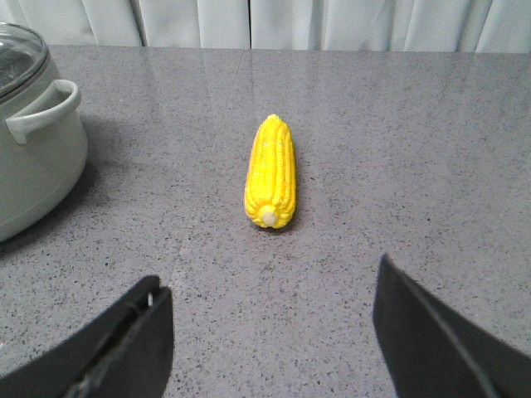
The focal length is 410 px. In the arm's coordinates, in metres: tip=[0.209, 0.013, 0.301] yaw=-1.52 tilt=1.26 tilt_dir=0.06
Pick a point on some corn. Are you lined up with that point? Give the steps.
Corn: at (271, 172)
Spot straight below the gripper: below the image
Error right in the image ≈ -0.003 m
Error up in the image ≈ 0.245 m
Image right, in the arm's axes = (cos(yaw), sin(yaw)) = (cos(-1.52), sin(-1.52)) = (0.051, -0.999)
Image up, in the arm's axes = (-sin(yaw), cos(yaw)) = (0.999, 0.051)
Move = error right · image right + error up · image up = -0.003 · (0.051, -0.999) + 0.245 · (0.999, 0.051) = (0.245, 0.015) m
Goal = tip + move = (0.209, 0.013) + (0.245, 0.015) = (0.454, 0.028) m
Distance to move = √(0.245² + 0.015²) = 0.245 m
Lined up (within 0.02 m)? 0.245 ≥ 0.02, so no
